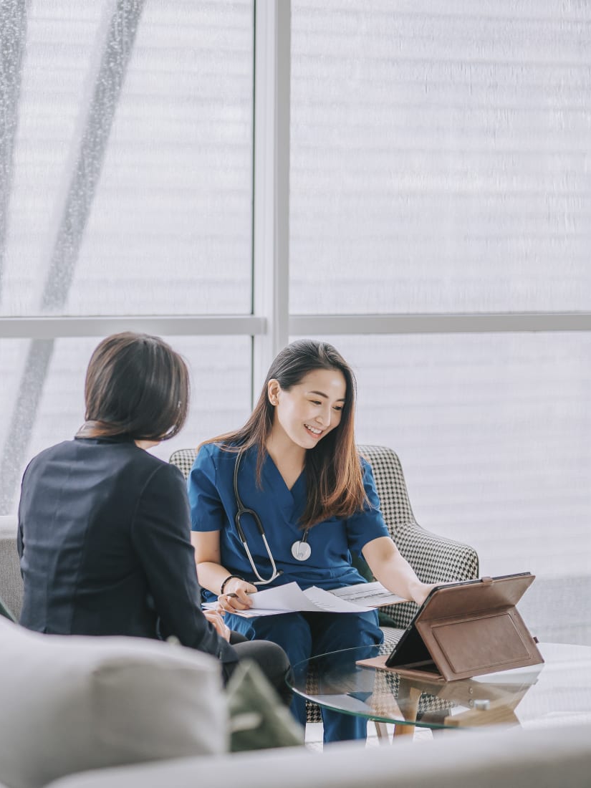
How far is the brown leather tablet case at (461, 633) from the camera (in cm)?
256.2
